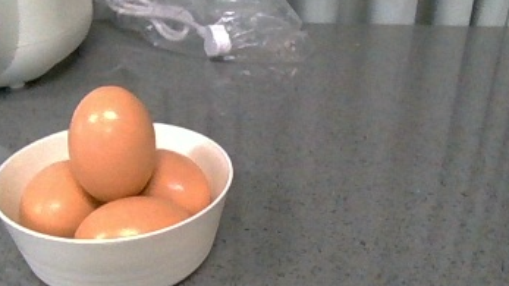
1. Using clock directions with 12 straight ahead, is the egg at 110,135 nearer 3 o'clock or 9 o'clock for someone behind the camera facing the same way?
9 o'clock
2. Which side, left or right, should the arm veer to deliberately nudge the egg at 110,135?
left
